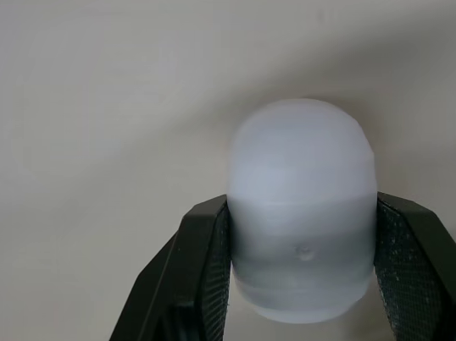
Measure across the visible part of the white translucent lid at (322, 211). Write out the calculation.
Real size ≈ 3.7 cm
Opposite edges: (230, 211), (375, 211)
Size in the image = 375 - 230 = 145 px
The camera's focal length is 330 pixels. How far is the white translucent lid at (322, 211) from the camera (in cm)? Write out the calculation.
Depth = focal length · real size / size in the image = 330 · 3.7 / 145 = 8.4 cm
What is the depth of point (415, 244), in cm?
6.8
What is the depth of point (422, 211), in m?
0.075
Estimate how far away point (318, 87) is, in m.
0.106
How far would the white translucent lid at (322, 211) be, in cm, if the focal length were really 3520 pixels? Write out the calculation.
Depth = focal length · real size / size in the image = 3520 · 3.7 / 145 = 89.8 cm
